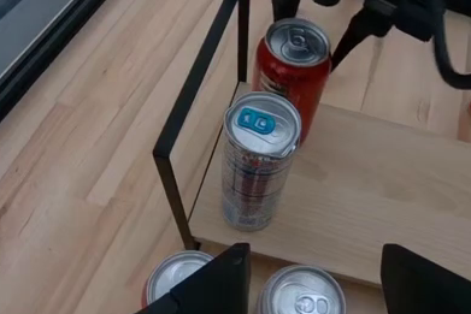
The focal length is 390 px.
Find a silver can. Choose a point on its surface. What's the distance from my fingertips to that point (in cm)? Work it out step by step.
Where the fingertips would meet: at (319, 264), depth ≈ 11.0 cm
Silver can: at (263, 122), depth ≈ 26.4 cm
Forward = object depth - fingertip depth = 26.4 - 11.0 = 15.4 cm
Right of the fingertips ≈ -2.4 cm
Down from the fingertips ≈ -6.9 cm
Total distance = sqrt(forward^2 + right^2 + down^2) = sqrt(15.4^2 + (-2.4)^2 + (-6.9)^2) = 17.0 cm
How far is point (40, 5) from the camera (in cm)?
170.8
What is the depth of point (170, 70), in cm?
50.6
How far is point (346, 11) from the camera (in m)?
0.612
